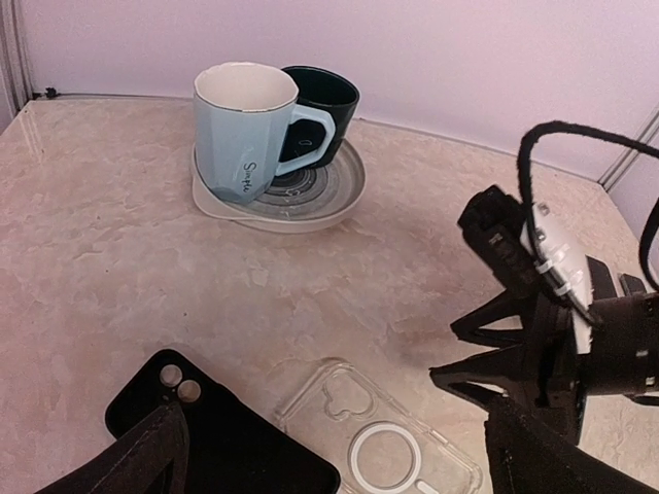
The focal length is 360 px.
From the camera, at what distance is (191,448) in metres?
0.198

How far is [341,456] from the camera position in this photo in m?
0.226

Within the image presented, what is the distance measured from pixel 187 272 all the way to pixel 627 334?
307 mm

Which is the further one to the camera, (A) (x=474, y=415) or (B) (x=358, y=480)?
(A) (x=474, y=415)

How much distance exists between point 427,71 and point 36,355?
569 mm

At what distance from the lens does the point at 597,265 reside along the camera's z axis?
445 mm

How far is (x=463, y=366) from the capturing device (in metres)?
0.204

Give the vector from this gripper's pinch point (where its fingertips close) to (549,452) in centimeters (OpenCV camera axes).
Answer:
(4.7, -0.6, -3.3)

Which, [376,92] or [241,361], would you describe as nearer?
[241,361]

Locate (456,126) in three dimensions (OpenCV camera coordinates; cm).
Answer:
(21.1, -20.4, 56.3)

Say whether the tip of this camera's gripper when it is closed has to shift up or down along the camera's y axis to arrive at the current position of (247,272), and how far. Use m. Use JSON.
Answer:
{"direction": "up", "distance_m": 0.030}

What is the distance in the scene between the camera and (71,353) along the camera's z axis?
0.214 meters

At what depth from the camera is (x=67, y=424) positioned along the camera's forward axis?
183mm

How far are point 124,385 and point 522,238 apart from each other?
0.261m

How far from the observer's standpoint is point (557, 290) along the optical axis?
0.470 ft

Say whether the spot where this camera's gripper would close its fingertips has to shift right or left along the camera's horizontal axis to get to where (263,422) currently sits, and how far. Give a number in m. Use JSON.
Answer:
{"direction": "left", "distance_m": 0.046}

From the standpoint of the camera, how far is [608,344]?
0.143 meters

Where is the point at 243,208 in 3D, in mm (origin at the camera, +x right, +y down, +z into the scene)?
(-78, -35, 320)

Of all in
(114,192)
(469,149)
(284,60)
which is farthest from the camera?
(469,149)

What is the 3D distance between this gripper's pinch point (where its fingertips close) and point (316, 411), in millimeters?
163

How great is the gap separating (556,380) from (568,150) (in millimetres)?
669

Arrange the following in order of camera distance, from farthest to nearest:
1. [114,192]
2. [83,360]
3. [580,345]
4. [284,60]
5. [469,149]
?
[469,149], [284,60], [114,192], [83,360], [580,345]

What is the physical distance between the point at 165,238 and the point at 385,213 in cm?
22.8

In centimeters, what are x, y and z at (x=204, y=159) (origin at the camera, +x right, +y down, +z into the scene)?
(-10.4, -7.3, 28.3)

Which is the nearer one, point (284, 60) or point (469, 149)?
point (284, 60)

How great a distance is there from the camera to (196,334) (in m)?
0.254

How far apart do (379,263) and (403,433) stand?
6.26 inches
